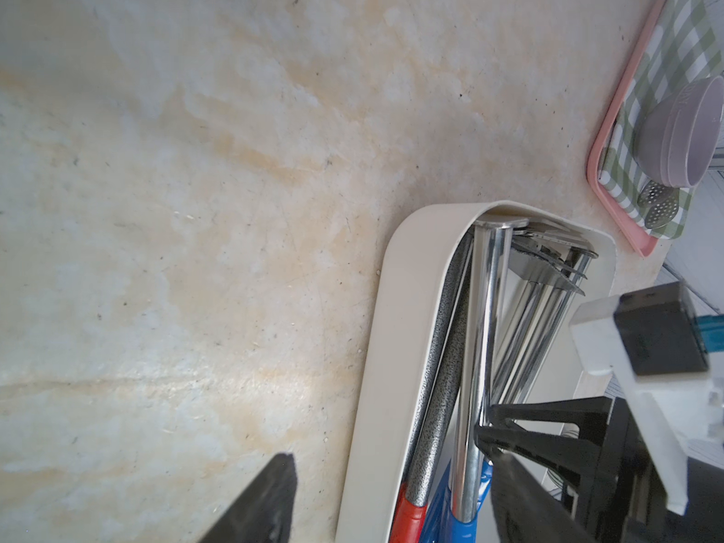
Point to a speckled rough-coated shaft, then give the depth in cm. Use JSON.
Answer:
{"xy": [442, 377], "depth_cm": 21.1}

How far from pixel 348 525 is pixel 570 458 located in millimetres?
198

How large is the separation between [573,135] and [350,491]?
0.410 meters

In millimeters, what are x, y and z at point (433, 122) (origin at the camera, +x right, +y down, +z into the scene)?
(57, -108, 241)

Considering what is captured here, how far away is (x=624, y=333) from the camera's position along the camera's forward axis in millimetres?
121

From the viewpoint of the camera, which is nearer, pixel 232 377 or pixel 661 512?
pixel 661 512

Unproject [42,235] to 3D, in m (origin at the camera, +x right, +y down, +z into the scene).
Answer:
(-0.145, -0.015, 0.152)

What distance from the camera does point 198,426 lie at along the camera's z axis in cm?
21.0

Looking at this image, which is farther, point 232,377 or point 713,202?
point 713,202

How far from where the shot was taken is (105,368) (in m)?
0.176

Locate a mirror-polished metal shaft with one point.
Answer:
(481, 330)

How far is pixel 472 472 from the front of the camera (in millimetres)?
204

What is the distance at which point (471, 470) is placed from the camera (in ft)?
0.669

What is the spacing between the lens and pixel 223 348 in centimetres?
20.6

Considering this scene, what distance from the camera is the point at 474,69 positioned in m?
0.247

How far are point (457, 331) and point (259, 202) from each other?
0.490 feet

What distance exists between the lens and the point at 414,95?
0.745 ft

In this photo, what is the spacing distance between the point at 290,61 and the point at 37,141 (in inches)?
4.80

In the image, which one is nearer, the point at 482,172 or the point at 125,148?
the point at 125,148
